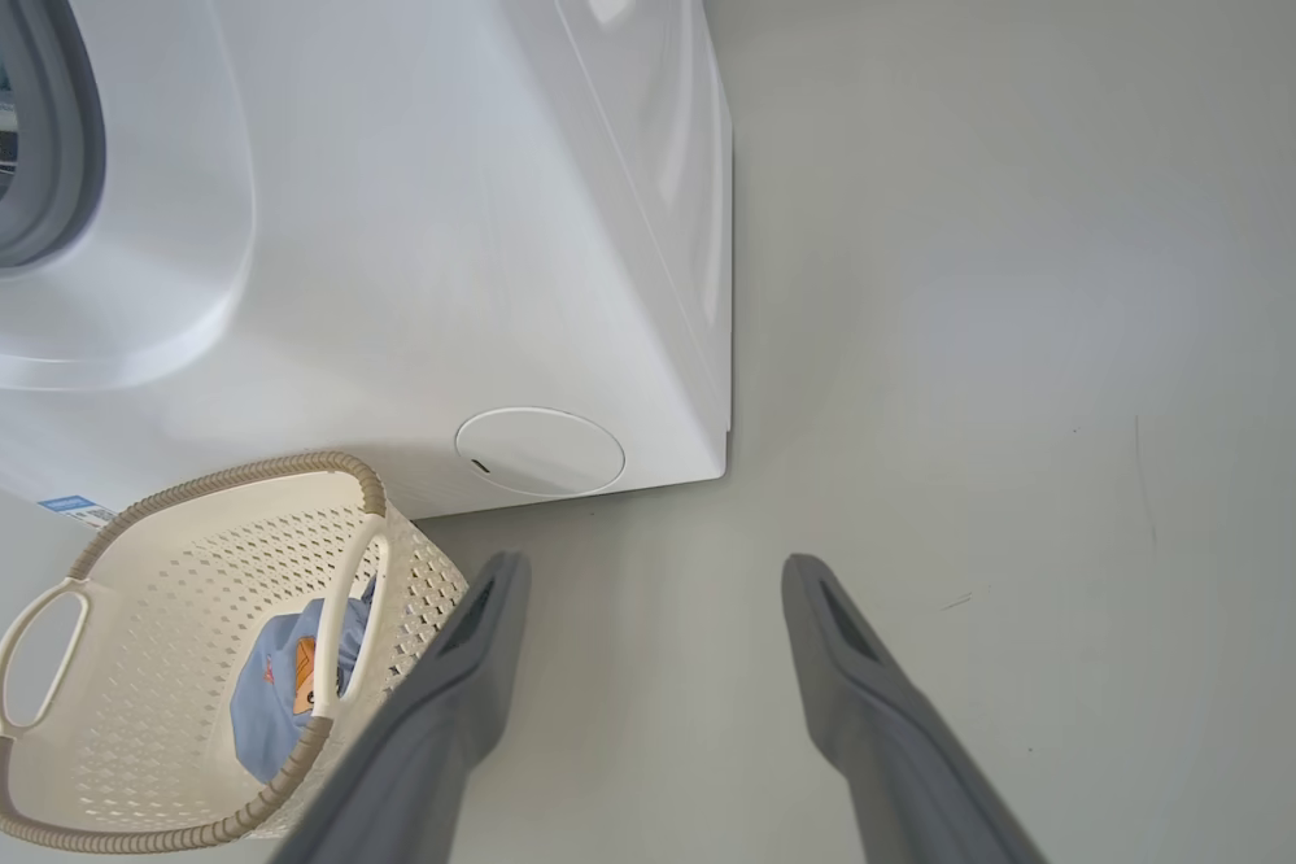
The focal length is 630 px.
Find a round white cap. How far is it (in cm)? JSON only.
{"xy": [539, 450], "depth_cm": 41.6}
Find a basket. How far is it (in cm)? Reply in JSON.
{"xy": [142, 648], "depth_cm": 47.6}
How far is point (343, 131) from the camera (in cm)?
22.8
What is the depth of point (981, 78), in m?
0.55
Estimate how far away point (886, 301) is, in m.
0.47
